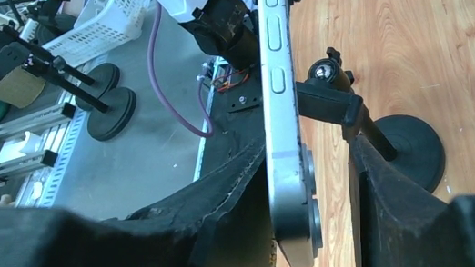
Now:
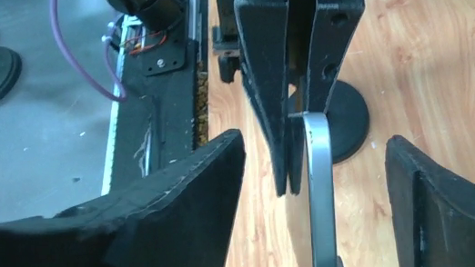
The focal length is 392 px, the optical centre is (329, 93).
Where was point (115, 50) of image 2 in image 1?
[206, 88]
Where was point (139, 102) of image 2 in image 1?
[222, 137]
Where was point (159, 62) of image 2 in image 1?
[241, 99]
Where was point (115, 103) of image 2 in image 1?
[202, 138]
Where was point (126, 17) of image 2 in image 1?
[217, 58]
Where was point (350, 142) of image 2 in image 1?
[421, 185]
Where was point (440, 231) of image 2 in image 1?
on the gripper
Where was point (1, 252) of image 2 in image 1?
on the gripper
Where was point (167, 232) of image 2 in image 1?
on the gripper
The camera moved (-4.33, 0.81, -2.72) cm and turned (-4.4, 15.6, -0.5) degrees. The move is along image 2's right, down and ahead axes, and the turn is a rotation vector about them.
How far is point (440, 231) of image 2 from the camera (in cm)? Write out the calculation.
Same point in image 1: it moves with the camera, so can't triangulate
Depth: about 7.4 cm
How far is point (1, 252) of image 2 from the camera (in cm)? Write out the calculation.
Same point in image 1: it moves with the camera, so can't triangulate
Depth: about 4.4 cm
